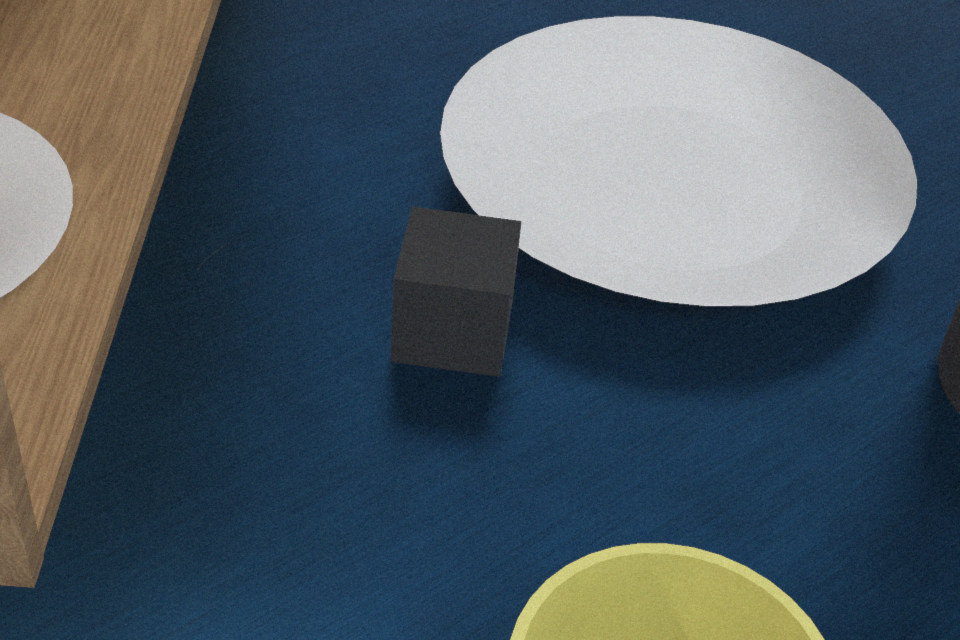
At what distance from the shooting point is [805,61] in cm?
65.4

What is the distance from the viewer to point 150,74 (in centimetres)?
63.3

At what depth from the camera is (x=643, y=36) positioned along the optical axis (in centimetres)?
66.7

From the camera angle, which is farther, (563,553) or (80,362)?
(80,362)

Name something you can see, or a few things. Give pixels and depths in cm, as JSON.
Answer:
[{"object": "block", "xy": [454, 291], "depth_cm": 50.5}]

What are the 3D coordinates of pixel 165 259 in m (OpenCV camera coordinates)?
(-0.122, -0.023, 0.564)

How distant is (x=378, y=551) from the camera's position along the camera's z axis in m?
0.470

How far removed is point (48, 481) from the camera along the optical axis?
466 millimetres

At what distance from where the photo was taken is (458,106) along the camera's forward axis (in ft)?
2.007

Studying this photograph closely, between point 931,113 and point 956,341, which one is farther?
point 931,113

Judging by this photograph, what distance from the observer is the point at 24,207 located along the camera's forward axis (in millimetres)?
547

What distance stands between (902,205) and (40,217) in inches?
13.19

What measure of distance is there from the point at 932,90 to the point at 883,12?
6.9cm

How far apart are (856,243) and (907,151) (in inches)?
2.45

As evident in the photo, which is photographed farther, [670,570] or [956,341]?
[956,341]

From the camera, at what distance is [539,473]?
1.635 feet

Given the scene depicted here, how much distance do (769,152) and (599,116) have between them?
7.6 cm

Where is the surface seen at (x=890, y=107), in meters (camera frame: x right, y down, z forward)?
(0.190, -0.098, 0.675)
